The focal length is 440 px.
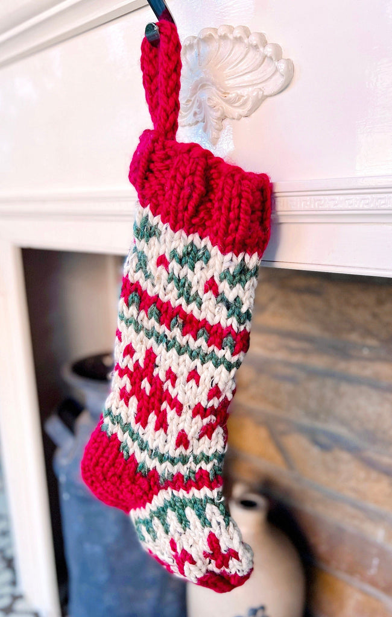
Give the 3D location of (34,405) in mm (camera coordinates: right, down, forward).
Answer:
(-390, 234, 1062)

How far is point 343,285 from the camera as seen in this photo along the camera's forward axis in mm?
845

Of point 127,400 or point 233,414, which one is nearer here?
point 127,400

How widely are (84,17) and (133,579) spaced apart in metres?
1.12

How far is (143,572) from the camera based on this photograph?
1.03 meters

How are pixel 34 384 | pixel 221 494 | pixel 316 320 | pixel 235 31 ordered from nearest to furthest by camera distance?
pixel 235 31 → pixel 221 494 → pixel 316 320 → pixel 34 384

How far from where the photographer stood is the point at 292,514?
0.99 meters

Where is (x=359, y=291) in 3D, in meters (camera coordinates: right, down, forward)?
(0.31, -0.03, 0.83)

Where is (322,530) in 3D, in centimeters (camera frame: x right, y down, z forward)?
(27, 48, 94)

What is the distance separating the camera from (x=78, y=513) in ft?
3.33

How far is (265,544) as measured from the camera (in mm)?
833

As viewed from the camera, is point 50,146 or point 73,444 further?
point 73,444

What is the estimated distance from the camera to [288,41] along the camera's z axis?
0.43 m

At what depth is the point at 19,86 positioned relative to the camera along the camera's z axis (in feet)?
2.54

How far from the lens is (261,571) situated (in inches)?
31.7

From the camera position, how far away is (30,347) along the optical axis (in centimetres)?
103

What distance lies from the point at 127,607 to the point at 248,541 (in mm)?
439

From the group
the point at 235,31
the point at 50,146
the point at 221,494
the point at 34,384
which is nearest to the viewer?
the point at 235,31

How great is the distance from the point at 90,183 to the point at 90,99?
12 centimetres

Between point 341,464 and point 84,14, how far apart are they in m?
0.90

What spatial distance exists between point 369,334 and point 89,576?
2.80ft

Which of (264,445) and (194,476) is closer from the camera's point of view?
(194,476)

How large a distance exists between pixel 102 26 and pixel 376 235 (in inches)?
18.7
